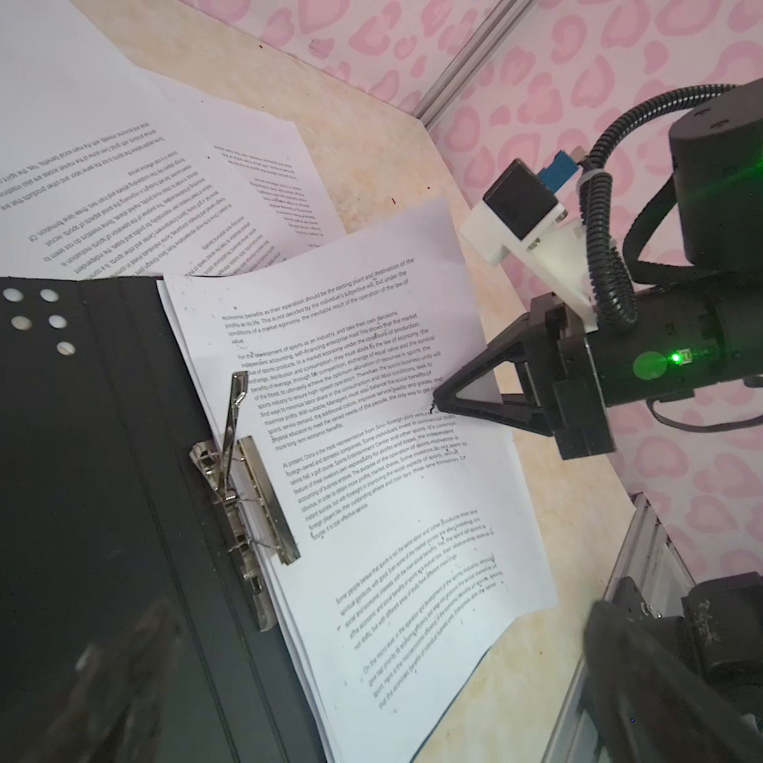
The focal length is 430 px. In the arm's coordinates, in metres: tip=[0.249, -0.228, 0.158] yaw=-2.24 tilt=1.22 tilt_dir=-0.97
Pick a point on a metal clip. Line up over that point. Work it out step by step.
Metal clip: pixel (244, 488)
Spot straight below the gripper: (153, 677)
Error right in the picture ≈ 0.019 m
Error up in the picture ≈ 0.081 m
Picture right, in the arm's axes = (cos(yaw), sin(yaw)) = (cos(-2.24), sin(-2.24)) = (-0.620, -0.784)
Picture up, in the arm's axes = (-sin(yaw), cos(yaw)) = (0.784, -0.620)
Move = error right × picture right + error up × picture up = 0.019 × (-0.620, -0.784) + 0.081 × (0.784, -0.620) = (0.052, -0.065) m
Goal = tip + move = (0.249, -0.228) + (0.052, -0.065) = (0.301, -0.293) m
Distance to move = √(0.052² + (-0.065)²) = 0.083 m
Lined up already (within 0.02 m)? 0.083 ≥ 0.02, so no
